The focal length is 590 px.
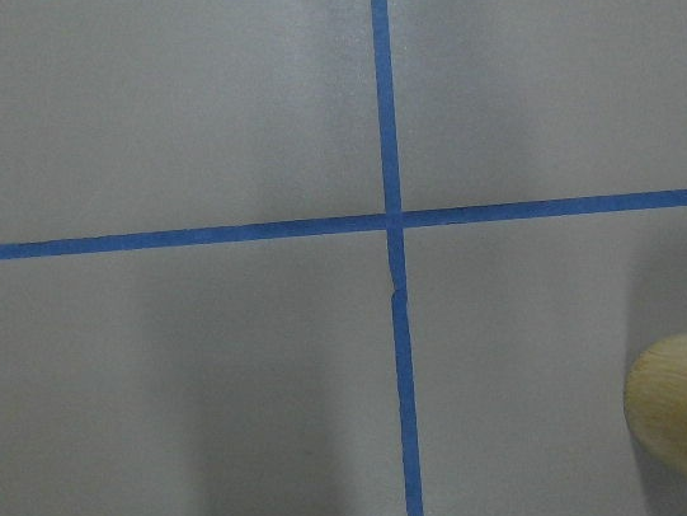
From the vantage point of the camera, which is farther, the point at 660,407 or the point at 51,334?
the point at 51,334

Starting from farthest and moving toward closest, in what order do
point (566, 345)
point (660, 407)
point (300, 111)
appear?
point (300, 111), point (566, 345), point (660, 407)

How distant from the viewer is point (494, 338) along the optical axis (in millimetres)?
352

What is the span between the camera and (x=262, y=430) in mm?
362

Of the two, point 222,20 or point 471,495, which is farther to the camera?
point 222,20

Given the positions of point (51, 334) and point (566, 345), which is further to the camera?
point (51, 334)

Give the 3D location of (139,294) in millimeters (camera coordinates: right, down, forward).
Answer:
(-128, 23, 374)

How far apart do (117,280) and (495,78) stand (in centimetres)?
26.8

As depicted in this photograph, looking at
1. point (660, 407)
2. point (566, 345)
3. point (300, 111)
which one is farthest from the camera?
point (300, 111)

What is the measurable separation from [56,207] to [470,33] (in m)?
0.283

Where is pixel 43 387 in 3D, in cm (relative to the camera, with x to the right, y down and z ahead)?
(-18.9, 8.2, 37.7)

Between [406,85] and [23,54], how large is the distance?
24.9cm

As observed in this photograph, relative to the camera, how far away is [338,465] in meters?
0.357

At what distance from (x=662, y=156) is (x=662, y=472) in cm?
18.9

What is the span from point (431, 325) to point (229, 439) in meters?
0.143

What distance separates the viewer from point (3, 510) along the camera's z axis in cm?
37.5

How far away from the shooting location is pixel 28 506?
0.374m

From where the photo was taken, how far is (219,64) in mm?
377

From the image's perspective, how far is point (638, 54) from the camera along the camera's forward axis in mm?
353

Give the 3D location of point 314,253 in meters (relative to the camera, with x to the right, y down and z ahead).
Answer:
(-0.018, -0.003, 0.365)

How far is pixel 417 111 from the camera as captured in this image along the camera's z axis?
0.364 meters

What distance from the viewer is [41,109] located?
387mm

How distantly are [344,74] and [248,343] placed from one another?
178 millimetres
